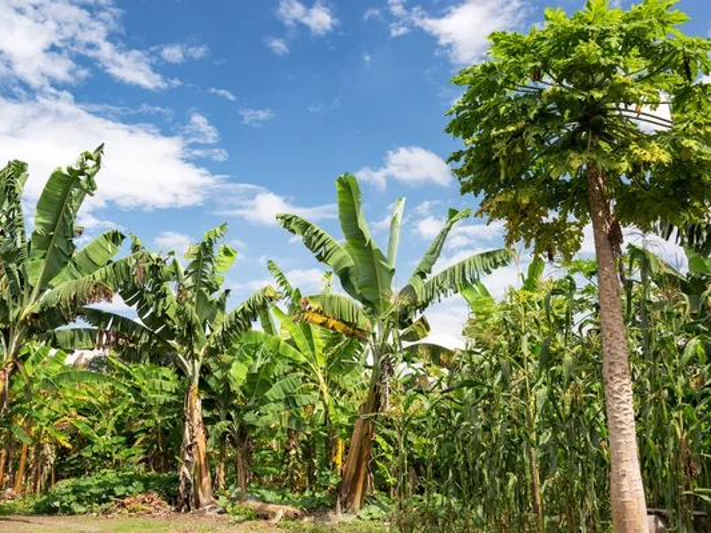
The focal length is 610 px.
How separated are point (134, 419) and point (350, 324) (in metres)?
9.51

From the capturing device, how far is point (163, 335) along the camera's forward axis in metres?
12.8

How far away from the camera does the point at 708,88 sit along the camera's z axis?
4.50 metres

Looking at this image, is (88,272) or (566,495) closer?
(566,495)

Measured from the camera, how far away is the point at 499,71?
4.70m

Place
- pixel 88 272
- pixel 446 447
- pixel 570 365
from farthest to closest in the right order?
pixel 88 272, pixel 446 447, pixel 570 365

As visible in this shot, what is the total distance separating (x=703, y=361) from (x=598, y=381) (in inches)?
33.8

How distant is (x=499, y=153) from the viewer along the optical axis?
15.2 ft

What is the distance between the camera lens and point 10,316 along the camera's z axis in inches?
431

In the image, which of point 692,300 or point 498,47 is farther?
point 692,300

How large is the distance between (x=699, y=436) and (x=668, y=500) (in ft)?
1.47

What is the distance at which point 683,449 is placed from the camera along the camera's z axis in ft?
12.4

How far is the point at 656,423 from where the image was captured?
4124 mm

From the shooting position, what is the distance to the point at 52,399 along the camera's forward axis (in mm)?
16059

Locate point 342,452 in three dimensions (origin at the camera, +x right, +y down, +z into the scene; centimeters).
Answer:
(-31, 442, 1441)

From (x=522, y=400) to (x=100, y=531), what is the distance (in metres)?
9.68

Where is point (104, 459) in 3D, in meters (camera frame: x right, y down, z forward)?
(-7.27, 5.60, 17.80)

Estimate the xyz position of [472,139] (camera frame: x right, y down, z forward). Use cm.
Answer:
(96, -104, 495)

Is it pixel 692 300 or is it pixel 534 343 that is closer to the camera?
pixel 534 343

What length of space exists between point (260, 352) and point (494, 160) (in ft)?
31.3

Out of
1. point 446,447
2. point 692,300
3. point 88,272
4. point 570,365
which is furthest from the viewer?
point 88,272

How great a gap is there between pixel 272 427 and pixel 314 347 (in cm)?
334

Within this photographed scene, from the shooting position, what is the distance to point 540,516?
14.1 ft
